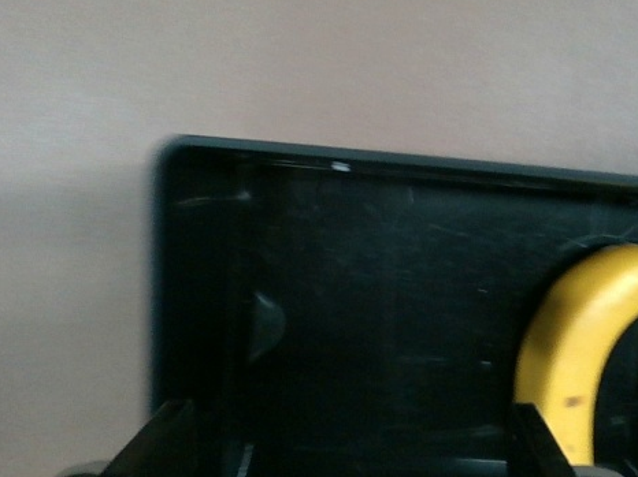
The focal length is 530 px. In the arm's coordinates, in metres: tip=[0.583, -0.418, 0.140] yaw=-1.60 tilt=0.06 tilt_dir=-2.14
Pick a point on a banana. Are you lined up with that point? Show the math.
Banana: at (585, 335)
Spot straight below the gripper: (355, 312)
Offset right in the image: about 0.117 m
Offset up in the image: about -0.007 m
Image right, in the arm's axes = (cos(yaw), sin(yaw)) = (cos(-1.60), sin(-1.60)) = (-0.029, -1.000)
Image up, in the arm's axes = (-sin(yaw), cos(yaw)) = (1.000, -0.029)
Move = offset right * image right + offset up * image up = 0.117 * (-0.029, -1.000) + (-0.007) * (1.000, -0.029) = (-0.010, -0.117) m
New position = tip + move = (0.583, -0.418) + (-0.010, -0.117) = (0.573, -0.535) m
Distance to move = sqrt((-0.010)^2 + (-0.117)^2) = 0.117 m
Lined up (within 0.02 m)? 0.117 >= 0.02, so no
